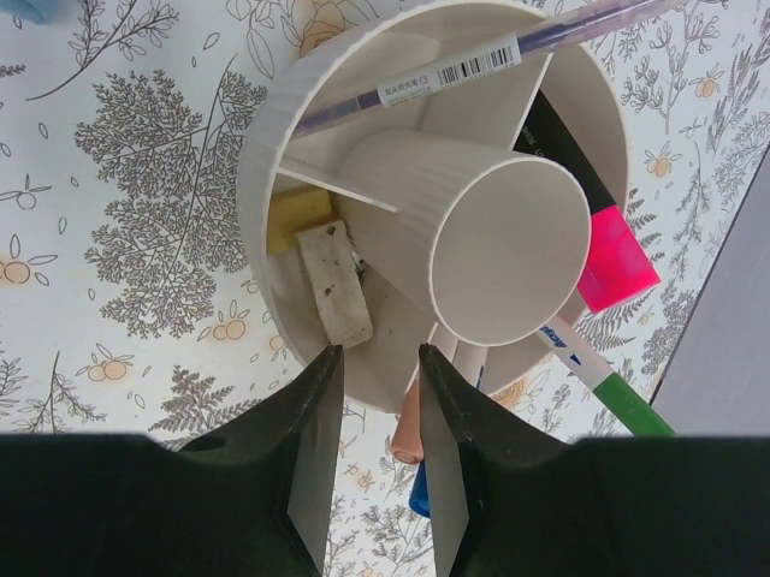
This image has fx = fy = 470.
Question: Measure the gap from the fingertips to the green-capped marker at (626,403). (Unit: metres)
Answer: 0.103 metres.

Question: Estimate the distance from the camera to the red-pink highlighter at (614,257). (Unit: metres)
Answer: 0.168 metres.

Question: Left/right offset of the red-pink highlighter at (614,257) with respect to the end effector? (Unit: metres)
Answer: 0.083 metres right.

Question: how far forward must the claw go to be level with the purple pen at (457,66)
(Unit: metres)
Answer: 0.074 metres.

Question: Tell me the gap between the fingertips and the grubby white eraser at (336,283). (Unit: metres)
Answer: 0.059 metres.

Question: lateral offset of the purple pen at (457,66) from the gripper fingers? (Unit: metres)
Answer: 0.025 metres right.

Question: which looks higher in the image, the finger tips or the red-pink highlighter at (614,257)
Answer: The red-pink highlighter at (614,257).

